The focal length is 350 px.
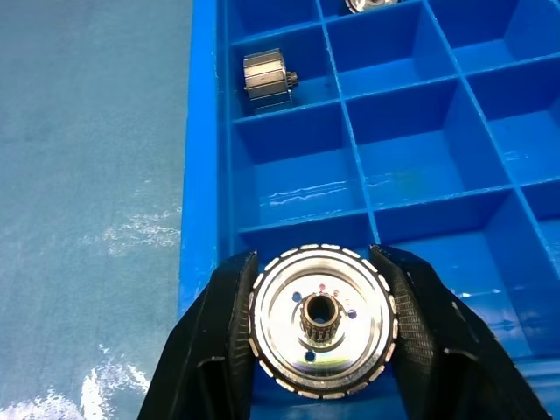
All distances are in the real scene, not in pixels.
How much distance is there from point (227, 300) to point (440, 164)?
0.14 metres

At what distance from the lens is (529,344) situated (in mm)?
131

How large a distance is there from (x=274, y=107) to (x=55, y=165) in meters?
0.17

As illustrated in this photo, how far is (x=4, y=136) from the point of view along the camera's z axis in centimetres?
28.1

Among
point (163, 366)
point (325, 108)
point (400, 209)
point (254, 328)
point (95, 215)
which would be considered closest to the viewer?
point (163, 366)

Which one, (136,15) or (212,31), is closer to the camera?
(212,31)

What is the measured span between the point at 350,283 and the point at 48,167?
0.26 metres

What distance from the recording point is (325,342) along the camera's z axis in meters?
0.08

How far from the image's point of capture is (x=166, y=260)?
19.9cm

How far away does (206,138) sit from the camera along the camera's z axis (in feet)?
0.46

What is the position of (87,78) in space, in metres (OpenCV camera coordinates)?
(-0.166, -0.116, 0.295)

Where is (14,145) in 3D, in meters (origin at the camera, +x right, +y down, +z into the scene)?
(-0.213, -0.053, 0.274)

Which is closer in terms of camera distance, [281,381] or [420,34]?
[281,381]

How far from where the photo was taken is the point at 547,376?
0.295ft

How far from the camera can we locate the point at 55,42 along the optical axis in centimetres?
33.2

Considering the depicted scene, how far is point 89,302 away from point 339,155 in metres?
0.16

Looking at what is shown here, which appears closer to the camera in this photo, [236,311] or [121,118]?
[236,311]

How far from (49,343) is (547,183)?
0.25 meters

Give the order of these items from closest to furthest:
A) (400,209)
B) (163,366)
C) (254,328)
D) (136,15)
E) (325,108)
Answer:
(163,366) → (254,328) → (400,209) → (325,108) → (136,15)

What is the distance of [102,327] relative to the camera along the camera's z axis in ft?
0.62

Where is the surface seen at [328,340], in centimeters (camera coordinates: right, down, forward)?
(1.1, 3.1, 8.3)

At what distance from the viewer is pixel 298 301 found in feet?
0.29
